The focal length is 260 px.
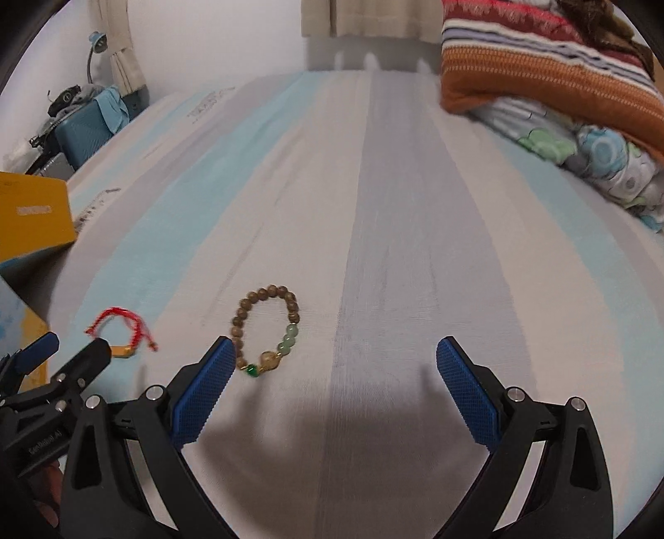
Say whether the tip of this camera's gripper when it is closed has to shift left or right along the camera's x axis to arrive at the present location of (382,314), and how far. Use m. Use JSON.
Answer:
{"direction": "right", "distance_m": 0.029}

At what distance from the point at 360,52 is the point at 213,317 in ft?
3.303

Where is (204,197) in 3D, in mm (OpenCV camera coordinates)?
(-176, -95, 293)

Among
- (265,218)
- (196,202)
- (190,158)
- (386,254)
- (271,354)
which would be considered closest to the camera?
(271,354)

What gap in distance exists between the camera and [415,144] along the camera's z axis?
38.1cm

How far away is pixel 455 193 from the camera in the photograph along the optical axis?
285 millimetres

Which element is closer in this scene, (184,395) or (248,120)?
(184,395)

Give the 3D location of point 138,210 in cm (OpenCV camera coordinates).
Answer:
(-30.5, -9.2, 29.3)

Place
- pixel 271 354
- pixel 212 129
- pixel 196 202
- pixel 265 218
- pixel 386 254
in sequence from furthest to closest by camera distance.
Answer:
pixel 212 129 → pixel 196 202 → pixel 265 218 → pixel 386 254 → pixel 271 354

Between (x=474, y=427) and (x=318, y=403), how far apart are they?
3.83 inches

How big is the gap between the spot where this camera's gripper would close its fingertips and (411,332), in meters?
0.064

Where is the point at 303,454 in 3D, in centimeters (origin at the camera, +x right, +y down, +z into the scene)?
(-2.1, 10.6, 11.9)

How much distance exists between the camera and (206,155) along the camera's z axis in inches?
15.20

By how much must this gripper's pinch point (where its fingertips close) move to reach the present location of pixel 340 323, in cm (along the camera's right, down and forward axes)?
(0.0, 0.0, 4.6)

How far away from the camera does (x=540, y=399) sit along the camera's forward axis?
12.6cm

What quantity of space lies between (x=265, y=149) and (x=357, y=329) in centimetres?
34.2

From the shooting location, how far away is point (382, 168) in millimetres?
322

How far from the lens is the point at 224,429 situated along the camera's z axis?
126mm

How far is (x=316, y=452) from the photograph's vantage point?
120 millimetres

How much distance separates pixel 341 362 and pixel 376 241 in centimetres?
11.7

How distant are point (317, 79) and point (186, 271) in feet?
2.545

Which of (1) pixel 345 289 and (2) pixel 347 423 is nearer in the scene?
(2) pixel 347 423

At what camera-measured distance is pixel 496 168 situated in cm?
34.5

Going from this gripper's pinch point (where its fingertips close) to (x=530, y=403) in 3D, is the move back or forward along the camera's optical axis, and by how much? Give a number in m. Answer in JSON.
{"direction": "back", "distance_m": 0.073}

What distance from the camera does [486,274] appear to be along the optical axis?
20.1 cm

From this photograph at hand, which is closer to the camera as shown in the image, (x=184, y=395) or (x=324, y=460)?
(x=184, y=395)

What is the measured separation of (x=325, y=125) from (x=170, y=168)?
1.006 ft
